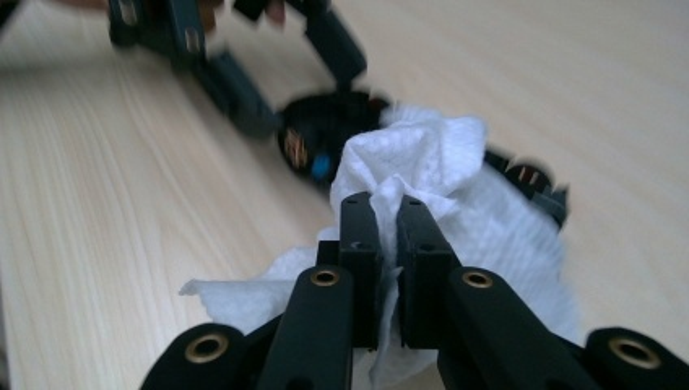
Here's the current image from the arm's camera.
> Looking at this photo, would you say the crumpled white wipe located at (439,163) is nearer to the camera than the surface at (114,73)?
Yes
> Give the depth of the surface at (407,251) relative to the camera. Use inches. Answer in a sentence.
The z-distance from the camera to the surface at (407,251) is 3.1 in.
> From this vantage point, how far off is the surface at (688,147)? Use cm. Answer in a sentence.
The surface at (688,147) lies at roughly 21.0 cm from the camera.
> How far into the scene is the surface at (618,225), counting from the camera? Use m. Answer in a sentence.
The z-distance from the camera to the surface at (618,225) is 0.176 m.
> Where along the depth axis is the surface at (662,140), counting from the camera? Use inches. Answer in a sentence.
The depth of the surface at (662,140) is 8.4 in.
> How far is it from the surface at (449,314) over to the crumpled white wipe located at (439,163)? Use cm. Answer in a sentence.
The surface at (449,314) and the crumpled white wipe located at (439,163) sit about 5.2 cm from each other.
